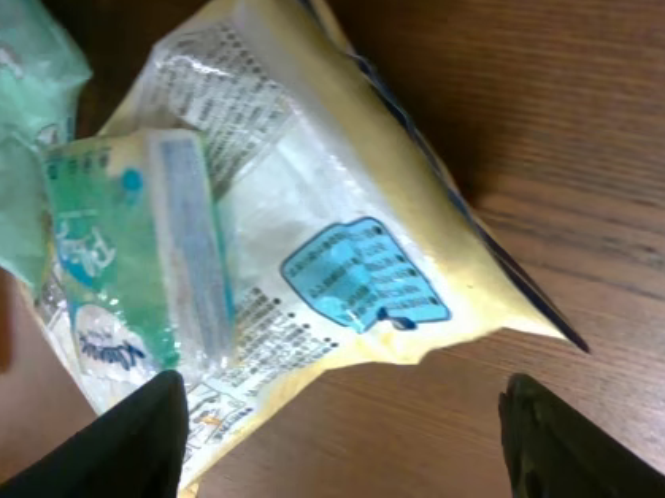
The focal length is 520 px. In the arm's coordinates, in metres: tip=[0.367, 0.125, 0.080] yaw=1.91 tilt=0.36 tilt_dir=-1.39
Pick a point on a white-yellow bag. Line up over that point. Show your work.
White-yellow bag: pixel (375, 278)
Going straight down, the gripper lands at: (401, 287)
Gap right in the picture ~ -0.008 m
Gap up in the picture ~ 0.000 m
Picture right, in the arm's axes = (cos(yaw), sin(yaw)) = (cos(1.91), sin(1.91)) = (-0.333, 0.943)
Picture up, in the arm's axes = (-sin(yaw), cos(yaw)) = (-0.943, -0.333)
Move = gap right * picture right + gap up * picture up = -0.008 * (-0.333, 0.943) + 0.000 * (-0.943, -0.333) = (0.003, -0.008) m
New position = tip + move = (0.367, 0.125) + (0.003, -0.008) = (0.370, 0.117) m
Distance to move = sqrt(0.003**2 + (-0.008)**2) = 0.009 m
Lined up already (within 0.02 m)? 0.009 < 0.02, so yes
